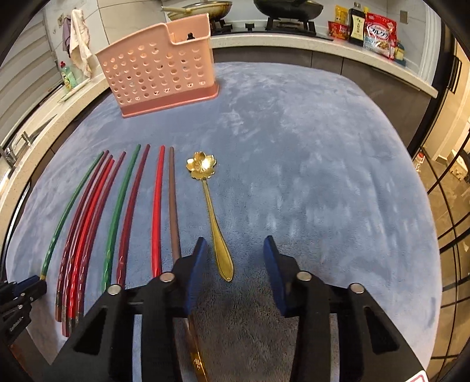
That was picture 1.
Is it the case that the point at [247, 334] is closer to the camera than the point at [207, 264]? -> Yes.
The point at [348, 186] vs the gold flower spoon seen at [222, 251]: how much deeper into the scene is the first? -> ~2.1 cm.
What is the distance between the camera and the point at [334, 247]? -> ~12.3 cm.
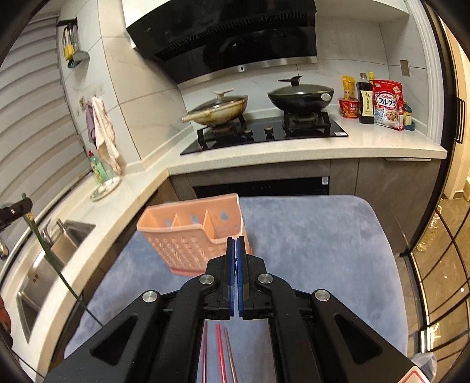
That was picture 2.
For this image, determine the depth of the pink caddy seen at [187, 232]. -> ~27.5 cm.
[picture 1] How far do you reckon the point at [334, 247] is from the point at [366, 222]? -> ~4.2 cm.
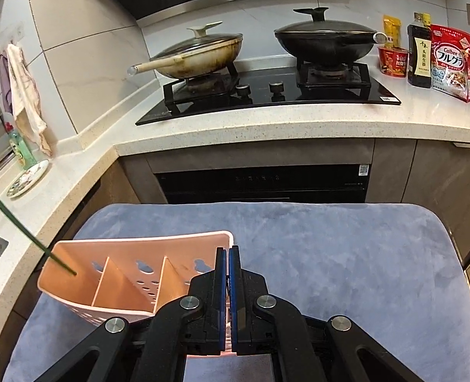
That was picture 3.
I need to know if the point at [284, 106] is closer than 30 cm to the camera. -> No.
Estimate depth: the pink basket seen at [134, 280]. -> ~22.2 cm.
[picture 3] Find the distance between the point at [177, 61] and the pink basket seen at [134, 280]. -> ~59.4 cm.
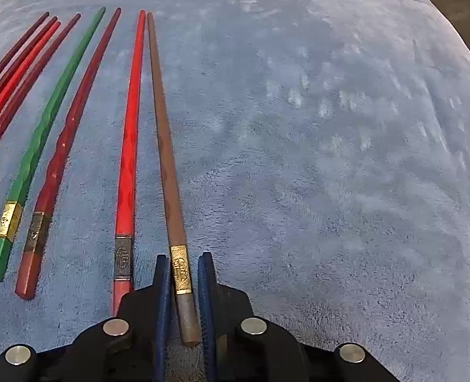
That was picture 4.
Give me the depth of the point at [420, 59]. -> ~23.1 cm.
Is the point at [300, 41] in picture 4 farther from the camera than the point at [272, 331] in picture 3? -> Yes.
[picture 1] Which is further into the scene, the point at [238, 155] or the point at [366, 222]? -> The point at [238, 155].
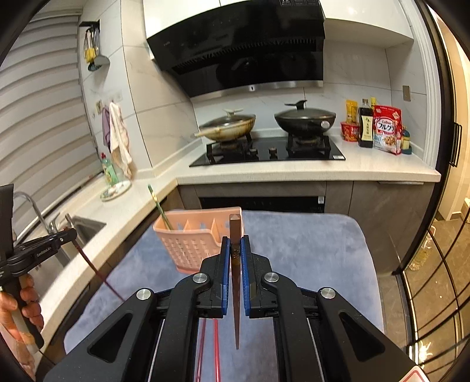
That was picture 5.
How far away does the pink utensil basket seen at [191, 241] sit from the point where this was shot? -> ~35.0 cm.
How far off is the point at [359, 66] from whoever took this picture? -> ~73.7 cm.
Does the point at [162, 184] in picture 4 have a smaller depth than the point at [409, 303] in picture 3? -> Yes.
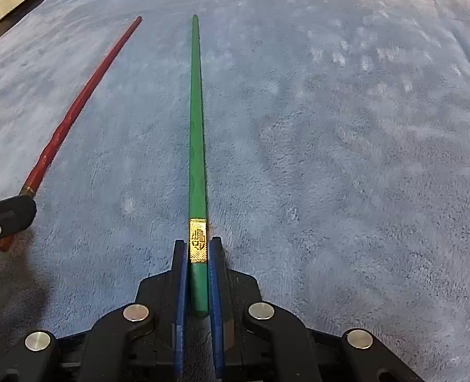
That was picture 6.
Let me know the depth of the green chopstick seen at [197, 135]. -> ~16.2 cm.
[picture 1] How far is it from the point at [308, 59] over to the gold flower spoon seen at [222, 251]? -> ~68.5 cm.
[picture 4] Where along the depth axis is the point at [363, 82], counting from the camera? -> ~19.9 cm.
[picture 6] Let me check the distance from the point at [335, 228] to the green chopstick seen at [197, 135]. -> ~8.3 cm.
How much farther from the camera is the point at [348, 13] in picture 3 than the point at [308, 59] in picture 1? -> 22.7 cm.
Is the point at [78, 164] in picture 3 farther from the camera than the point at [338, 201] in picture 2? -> Yes.
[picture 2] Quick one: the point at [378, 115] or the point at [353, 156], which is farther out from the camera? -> The point at [378, 115].
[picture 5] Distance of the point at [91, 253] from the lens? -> ~43.2 cm.
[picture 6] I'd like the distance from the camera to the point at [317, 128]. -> ~15.6 cm.
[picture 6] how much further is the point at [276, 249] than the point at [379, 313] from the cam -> ~2.1 cm.
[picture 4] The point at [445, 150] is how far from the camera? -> ~17.4 cm.
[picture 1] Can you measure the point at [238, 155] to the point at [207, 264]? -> ~11.0 cm.
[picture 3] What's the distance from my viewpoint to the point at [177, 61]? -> ~59.2 cm.
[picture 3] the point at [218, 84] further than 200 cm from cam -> No.
